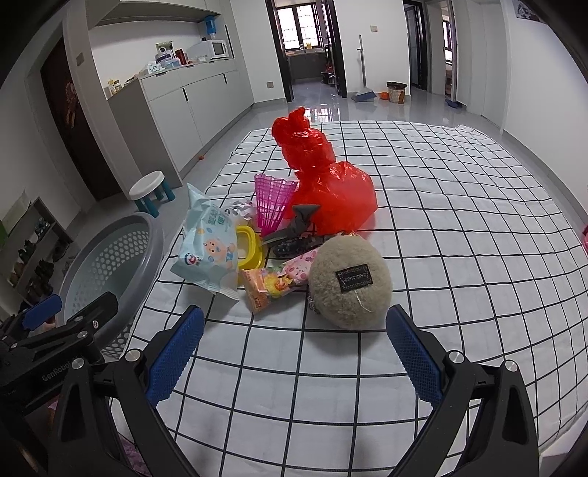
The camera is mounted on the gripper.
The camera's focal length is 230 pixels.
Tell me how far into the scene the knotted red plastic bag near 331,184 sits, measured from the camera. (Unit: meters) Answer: Maybe 0.214 m.
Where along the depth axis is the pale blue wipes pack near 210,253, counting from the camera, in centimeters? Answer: Looks like 18.2 cm.
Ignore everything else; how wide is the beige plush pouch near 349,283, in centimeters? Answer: My estimate is 6.3 cm.
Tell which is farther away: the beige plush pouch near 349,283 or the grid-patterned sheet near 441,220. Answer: My answer is the grid-patterned sheet.
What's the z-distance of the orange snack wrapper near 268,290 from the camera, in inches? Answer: Maybe 7.5 in.
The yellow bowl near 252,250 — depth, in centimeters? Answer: About 22.5 cm from the camera.
